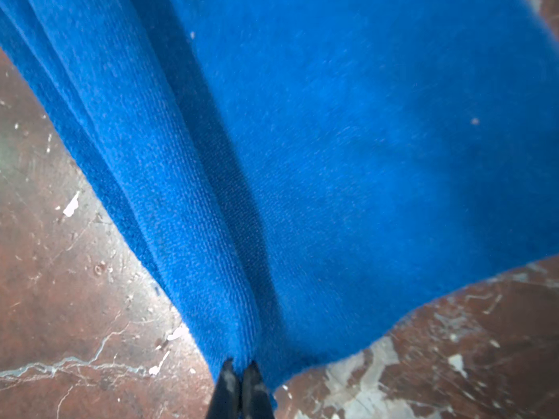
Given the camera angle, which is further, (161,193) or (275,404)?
(275,404)

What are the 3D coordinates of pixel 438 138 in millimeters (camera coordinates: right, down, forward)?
(56, -24, 109)

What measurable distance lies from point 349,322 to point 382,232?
0.121 feet

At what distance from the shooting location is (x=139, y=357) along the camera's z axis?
11.7 cm

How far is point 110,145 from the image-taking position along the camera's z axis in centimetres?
9.4

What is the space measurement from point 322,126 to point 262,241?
0.159 feet

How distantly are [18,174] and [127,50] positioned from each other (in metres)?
0.08

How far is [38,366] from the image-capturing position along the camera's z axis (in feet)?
0.38

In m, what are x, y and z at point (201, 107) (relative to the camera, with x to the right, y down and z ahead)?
(-0.032, -0.038, 0.106)

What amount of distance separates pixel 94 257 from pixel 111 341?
1.54 inches

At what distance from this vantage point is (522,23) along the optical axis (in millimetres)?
109

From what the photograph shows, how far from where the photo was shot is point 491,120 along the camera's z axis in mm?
110

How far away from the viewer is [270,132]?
10.8 cm

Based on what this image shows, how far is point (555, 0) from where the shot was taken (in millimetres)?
111

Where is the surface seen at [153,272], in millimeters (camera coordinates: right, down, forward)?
(-57, 27, 113)

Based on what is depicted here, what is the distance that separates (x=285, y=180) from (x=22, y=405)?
17.3cm

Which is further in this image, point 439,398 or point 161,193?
point 439,398

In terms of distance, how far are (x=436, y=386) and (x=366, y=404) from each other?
29mm

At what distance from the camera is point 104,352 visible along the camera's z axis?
0.12m

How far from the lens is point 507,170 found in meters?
0.11
